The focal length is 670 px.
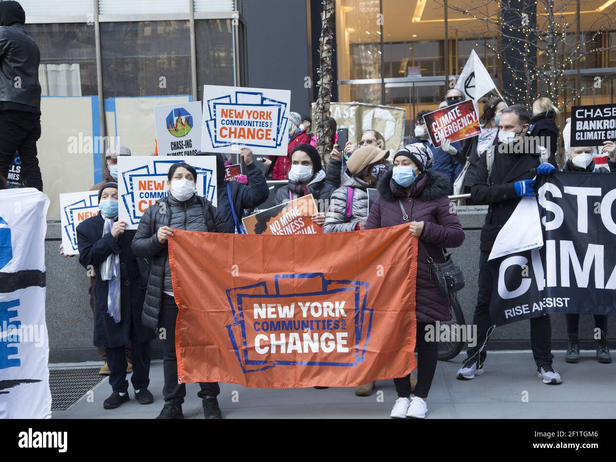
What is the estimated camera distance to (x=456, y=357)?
7.09m

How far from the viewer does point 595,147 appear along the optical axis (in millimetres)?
7725

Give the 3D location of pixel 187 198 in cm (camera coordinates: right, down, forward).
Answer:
(-100, -27, 557)

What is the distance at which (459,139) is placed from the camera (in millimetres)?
7788

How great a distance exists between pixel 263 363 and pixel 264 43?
8.53 meters

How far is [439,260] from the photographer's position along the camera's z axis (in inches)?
215

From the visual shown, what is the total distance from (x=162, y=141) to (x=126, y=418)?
9.52ft

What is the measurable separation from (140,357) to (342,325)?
6.44 feet

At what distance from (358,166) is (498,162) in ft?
4.18

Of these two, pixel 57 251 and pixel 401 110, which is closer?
pixel 57 251

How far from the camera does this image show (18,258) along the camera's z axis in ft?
14.4

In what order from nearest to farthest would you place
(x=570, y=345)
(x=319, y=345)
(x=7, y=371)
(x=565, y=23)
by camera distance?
1. (x=7, y=371)
2. (x=319, y=345)
3. (x=570, y=345)
4. (x=565, y=23)

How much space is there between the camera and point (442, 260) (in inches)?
216

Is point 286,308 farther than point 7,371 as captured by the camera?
Yes

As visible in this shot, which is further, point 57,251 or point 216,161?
point 57,251

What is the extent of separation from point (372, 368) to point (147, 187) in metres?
2.53

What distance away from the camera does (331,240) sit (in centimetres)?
548

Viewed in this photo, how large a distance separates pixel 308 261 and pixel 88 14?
812cm

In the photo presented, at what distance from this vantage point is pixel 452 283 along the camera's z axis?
535 cm

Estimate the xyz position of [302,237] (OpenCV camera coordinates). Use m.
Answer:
(-0.04, 0.05, 5.50)

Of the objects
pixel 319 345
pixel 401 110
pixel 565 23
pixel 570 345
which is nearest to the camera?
pixel 319 345

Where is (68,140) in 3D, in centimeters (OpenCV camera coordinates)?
(-413, -155, 1156)

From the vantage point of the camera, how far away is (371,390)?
6058 millimetres
